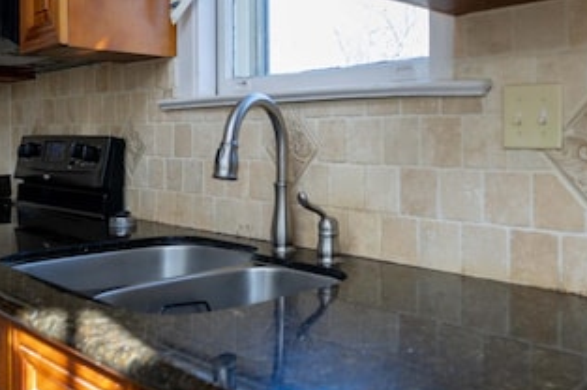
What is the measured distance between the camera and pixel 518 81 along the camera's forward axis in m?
1.07

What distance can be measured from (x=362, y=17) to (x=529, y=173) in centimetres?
67

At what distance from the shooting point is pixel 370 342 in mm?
831

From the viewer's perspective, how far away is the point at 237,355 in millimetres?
801

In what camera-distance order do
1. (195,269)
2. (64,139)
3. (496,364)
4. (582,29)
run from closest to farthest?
(496,364)
(582,29)
(195,269)
(64,139)

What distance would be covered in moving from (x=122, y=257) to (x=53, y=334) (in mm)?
720

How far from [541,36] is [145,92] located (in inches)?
55.3

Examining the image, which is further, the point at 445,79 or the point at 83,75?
the point at 83,75

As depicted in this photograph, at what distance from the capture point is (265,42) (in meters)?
1.89

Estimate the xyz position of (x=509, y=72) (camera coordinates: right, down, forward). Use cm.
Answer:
(39, -22, 108)

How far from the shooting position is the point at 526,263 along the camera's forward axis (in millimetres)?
1075

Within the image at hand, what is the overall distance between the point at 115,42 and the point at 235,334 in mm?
1233

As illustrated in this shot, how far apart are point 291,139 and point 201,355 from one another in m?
0.83

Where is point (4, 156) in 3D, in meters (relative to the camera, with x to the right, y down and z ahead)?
(-1.27, -0.18, 3.10)

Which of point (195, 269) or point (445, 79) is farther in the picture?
point (195, 269)

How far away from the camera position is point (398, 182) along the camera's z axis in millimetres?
1304

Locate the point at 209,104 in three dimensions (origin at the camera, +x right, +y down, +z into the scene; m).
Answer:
(-0.23, -0.26, 1.81)

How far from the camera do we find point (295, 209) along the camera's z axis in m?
1.57

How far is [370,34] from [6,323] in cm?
97

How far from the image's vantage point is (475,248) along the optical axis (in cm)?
116

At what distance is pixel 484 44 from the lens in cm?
112

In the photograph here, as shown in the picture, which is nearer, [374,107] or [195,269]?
[374,107]

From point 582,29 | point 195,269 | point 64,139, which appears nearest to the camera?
point 582,29
